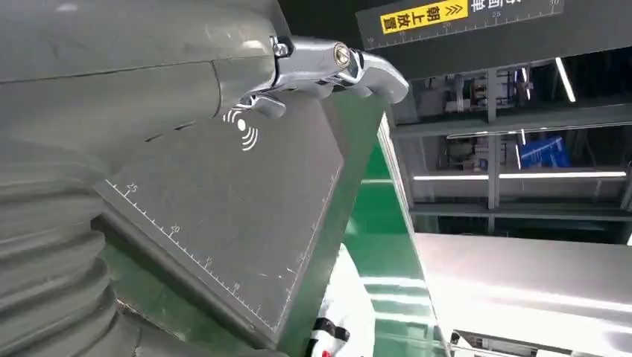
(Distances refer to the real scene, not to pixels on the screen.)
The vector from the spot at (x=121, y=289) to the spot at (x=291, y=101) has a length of 10.8 inches.
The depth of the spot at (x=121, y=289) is 9.2 inches.
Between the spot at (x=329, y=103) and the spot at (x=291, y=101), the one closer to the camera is the spot at (x=291, y=101).
